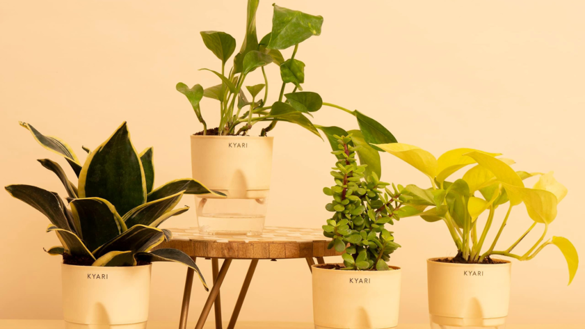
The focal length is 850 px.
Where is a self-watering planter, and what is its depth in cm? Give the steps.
Location: (233, 181)
Edge pixels: (232, 136), (234, 233)
Span in the image = √((234 - 232)² + (233 - 136)²) = 97 px
Actual span ≈ 12.4 cm
Depth = focal length · actual span / span in the image = 850 · 12.4 / 97 = 108.7 cm
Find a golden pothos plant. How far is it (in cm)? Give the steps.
Location: (480, 201)
Edge pixels: (378, 146), (576, 250)
Span in the image = √((576 - 378)² + (250 - 146)²) = 224 px
Actual span ≈ 27.7 cm
Depth = focal length · actual span / span in the image = 850 · 27.7 / 224 = 105.1 cm
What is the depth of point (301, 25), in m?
1.036
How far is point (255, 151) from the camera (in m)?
1.080
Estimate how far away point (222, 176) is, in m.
1.069
